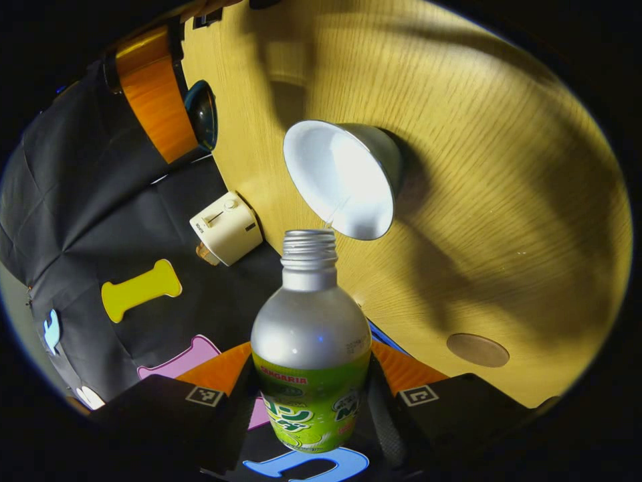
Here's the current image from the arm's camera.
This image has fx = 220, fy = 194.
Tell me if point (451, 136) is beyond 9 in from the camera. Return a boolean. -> False
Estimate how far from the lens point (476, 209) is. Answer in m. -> About 0.122 m.
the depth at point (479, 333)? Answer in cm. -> About 18.9 cm.
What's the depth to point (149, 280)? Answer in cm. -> About 49.9 cm.
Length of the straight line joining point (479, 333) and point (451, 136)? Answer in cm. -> About 24.9 cm.
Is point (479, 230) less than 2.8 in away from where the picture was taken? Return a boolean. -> False
